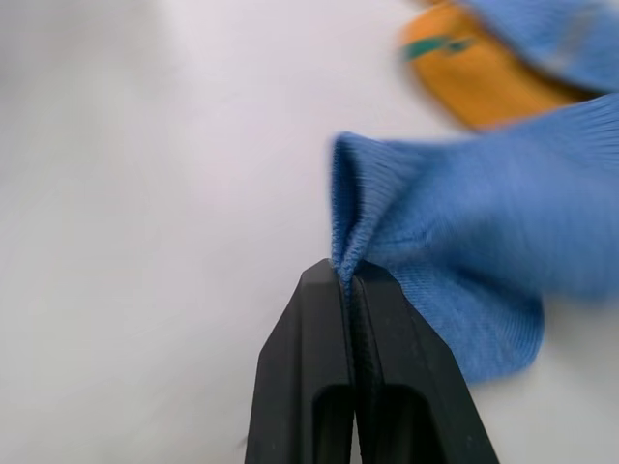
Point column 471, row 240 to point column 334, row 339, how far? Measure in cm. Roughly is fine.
5

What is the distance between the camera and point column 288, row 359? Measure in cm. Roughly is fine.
6

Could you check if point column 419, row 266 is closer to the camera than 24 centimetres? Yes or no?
Yes

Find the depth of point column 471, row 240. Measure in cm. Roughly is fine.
10

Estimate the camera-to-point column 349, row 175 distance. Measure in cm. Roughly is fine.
9

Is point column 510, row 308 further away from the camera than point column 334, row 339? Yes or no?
Yes

